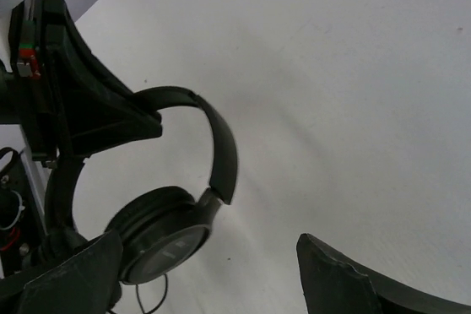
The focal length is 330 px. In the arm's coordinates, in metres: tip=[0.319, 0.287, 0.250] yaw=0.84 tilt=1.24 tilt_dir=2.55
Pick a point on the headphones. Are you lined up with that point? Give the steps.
Headphones: pixel (164, 225)
Spot straight below the gripper: (298, 284)
Gap right in the image: about -0.044 m
Gap up in the image: about 0.018 m
Image right, in the arm's axes = (cos(yaw), sin(yaw)) = (cos(0.84), sin(0.84)) = (0.667, 0.745)
Image up, in the arm's axes = (-sin(yaw), cos(yaw)) = (-0.745, 0.667)
Move = gap right * image right + gap up * image up = -0.044 * (0.667, 0.745) + 0.018 * (-0.745, 0.667) = (-0.043, -0.021) m
New position = tip + move = (0.319, 0.287) + (-0.043, -0.021) = (0.276, 0.266) m
Distance to move = sqrt((-0.043)^2 + (-0.021)^2) = 0.048 m
Lined up (within 0.02 m)? 0.048 >= 0.02, so no
